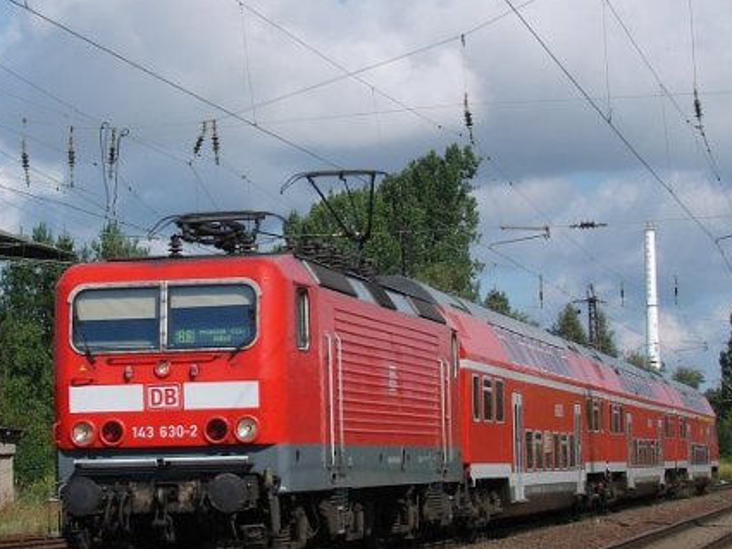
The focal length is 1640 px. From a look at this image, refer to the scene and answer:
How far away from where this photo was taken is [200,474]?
53.2 ft

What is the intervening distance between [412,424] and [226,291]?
205 inches

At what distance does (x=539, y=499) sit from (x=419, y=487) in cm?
686

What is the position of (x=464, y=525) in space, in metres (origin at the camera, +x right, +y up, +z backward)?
(1.46, -3.77, -24.85)

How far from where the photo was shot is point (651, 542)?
25680 mm

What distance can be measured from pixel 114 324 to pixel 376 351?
3.84m

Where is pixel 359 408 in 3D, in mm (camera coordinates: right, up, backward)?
(-80, -1522, -18683)

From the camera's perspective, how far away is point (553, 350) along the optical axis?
104 feet

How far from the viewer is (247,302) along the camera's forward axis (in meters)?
16.4

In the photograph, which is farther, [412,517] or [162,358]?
[412,517]

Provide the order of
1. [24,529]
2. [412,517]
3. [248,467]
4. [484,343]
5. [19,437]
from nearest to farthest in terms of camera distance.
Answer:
[248,467], [412,517], [484,343], [24,529], [19,437]

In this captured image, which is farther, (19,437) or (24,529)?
(19,437)

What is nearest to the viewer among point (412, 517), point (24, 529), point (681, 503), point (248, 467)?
point (248, 467)

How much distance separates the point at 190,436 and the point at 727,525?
17.7 m

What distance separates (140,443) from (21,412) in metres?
64.1

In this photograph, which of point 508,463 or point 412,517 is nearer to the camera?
point 412,517

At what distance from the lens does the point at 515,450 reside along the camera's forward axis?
26.8m

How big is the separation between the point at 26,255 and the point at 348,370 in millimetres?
35039

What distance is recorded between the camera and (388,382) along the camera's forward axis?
1991 centimetres

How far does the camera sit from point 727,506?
130ft

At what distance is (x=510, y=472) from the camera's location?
2626 centimetres

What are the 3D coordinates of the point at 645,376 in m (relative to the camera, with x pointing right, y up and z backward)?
(7.38, -2.69, -44.25)

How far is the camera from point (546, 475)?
2891cm
